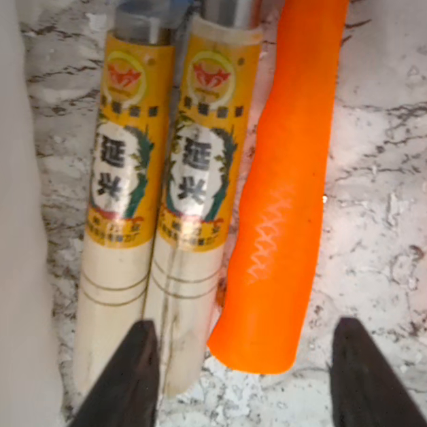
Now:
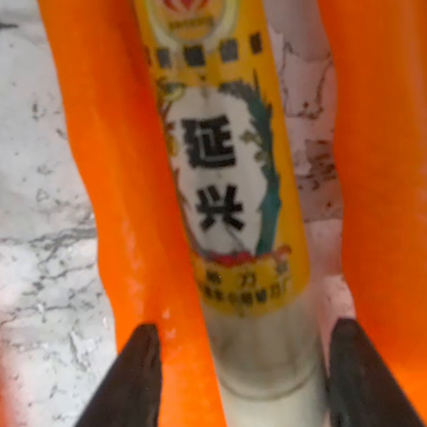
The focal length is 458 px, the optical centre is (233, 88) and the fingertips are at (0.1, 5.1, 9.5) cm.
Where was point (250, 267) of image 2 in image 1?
out of view
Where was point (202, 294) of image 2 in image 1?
out of view
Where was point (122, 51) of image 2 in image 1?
out of view
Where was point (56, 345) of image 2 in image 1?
[375, 204]
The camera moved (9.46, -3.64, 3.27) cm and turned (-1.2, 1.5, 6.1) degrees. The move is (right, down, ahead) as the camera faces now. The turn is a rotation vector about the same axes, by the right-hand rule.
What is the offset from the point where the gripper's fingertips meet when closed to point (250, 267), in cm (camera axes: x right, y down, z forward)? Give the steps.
Same point in image 1: out of view, so can't triangulate
Depth ≈ 7.6 cm
Right of the camera ≈ 0.3 cm
Down from the camera ≈ 2.8 cm
Offset = (right, down, depth) - fingertips = (0.3, 2.8, 7.6) - (0.1, 5.1, 9.5) = (0.2, -2.3, -1.9) cm
Would closing now pinch that exact spot? no
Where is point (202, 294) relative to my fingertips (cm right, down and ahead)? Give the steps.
Same point in image 1: out of view, so can't triangulate
Depth ≈ 8.3 cm
Right of the camera ≈ -0.6 cm
Down from the camera ≈ 3.5 cm
Offset = (right, down, depth) - fingertips = (-0.6, 3.5, 8.3) - (0.1, 5.1, 9.5) = (-0.7, -1.6, -1.2) cm
Would closing now pinch that exact spot? no
